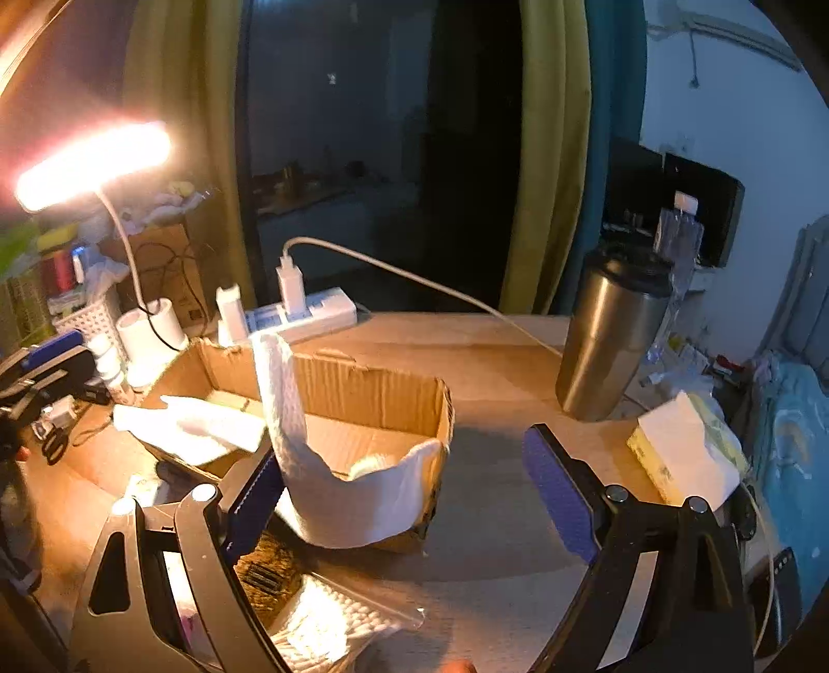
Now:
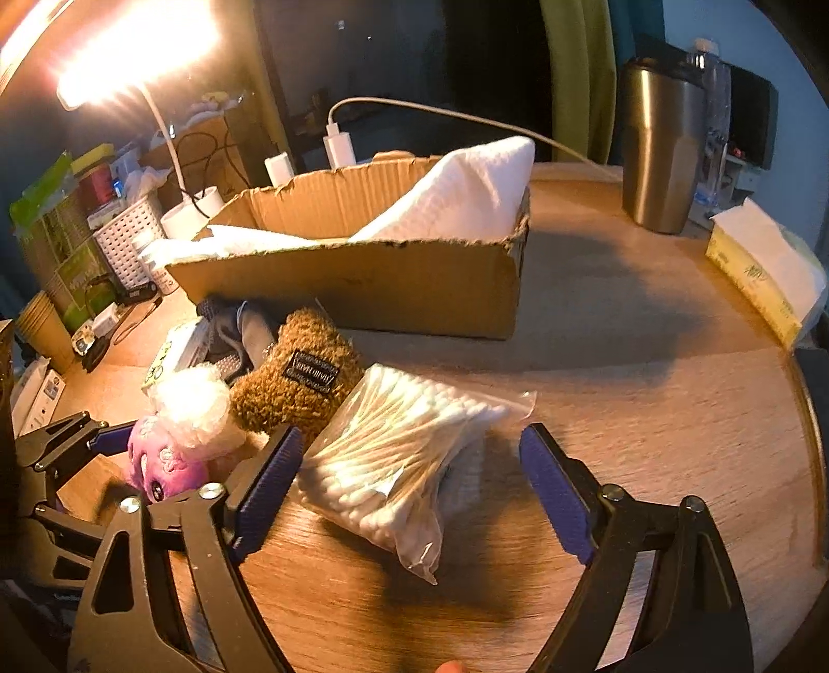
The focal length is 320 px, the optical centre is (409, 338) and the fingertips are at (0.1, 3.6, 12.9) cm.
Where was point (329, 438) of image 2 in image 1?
[277, 627]
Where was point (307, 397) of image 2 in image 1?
[262, 598]
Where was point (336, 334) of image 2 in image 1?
[279, 549]
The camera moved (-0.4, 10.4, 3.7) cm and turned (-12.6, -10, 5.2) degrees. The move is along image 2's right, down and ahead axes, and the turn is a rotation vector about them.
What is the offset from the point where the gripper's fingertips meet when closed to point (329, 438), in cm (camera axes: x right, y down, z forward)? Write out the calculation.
Match in image 1: (277, 627)
Lens distortion: too large to triangulate
Depth ≈ 12.0 cm
Right of the camera ≈ -3.2 cm
Down from the camera ≈ 4.0 cm
From the fingertips = (right, down, depth) - fingertips = (-3.2, 4.0, 12.0) - (0.1, 3.6, 12.9) = (-3.3, 0.4, -0.9) cm
If I closed now, would that point be between the fingertips? maybe
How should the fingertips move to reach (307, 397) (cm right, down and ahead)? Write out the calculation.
Match in image 1: (262, 598)
Lens distortion: too large to triangulate
Depth ≈ 13.6 cm
Right of the camera ≈ -4.5 cm
Down from the camera ≈ 2.6 cm
From the fingertips = (right, down, depth) - fingertips = (-4.5, 2.6, 13.6) - (0.1, 3.6, 12.9) = (-4.6, -1.0, 0.7) cm
If I closed now, would that point be between the fingertips? maybe
